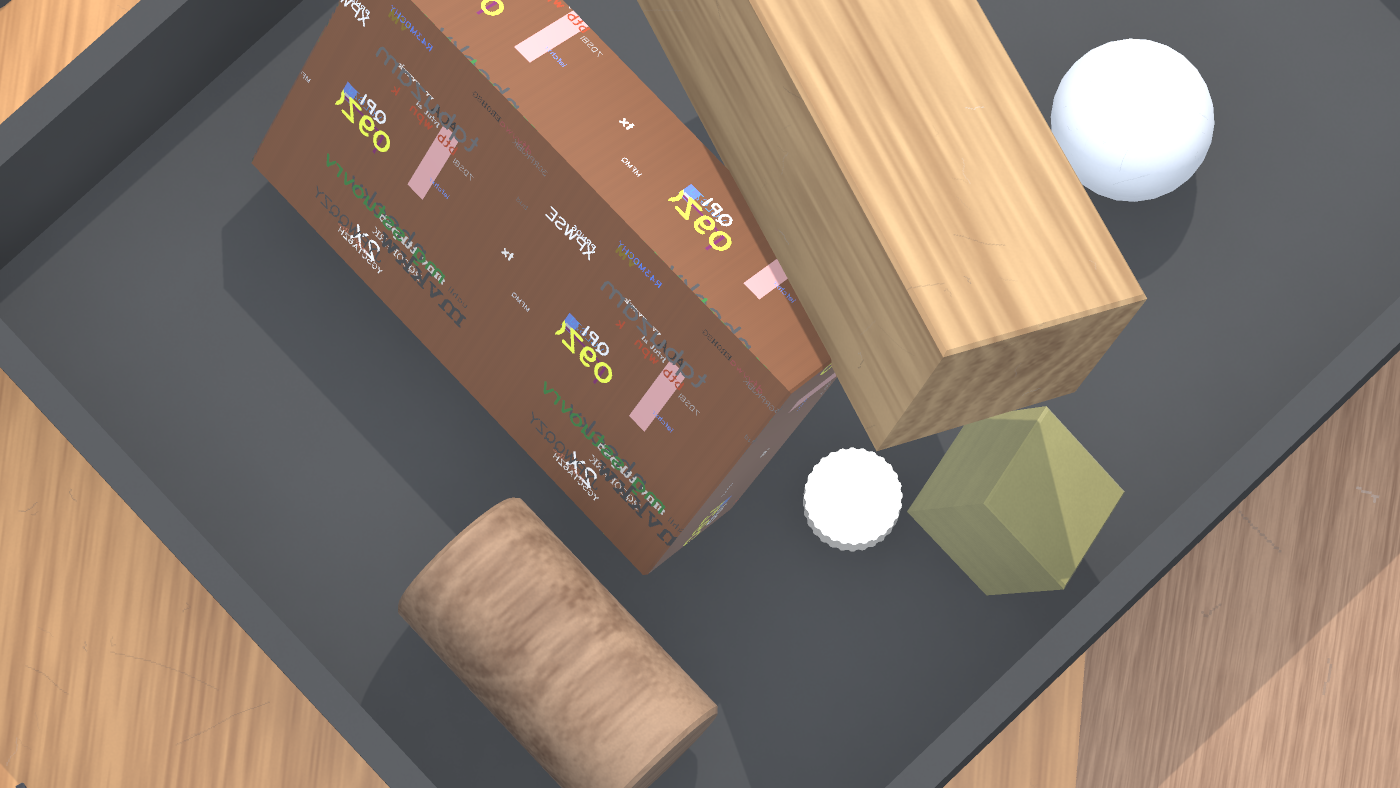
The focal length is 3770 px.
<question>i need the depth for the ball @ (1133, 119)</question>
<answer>1.039 metres</answer>
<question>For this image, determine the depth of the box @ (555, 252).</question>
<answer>0.999 metres</answer>
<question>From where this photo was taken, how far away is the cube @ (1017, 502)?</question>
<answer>1.014 metres</answer>
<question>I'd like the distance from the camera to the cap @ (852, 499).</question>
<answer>1.052 metres</answer>
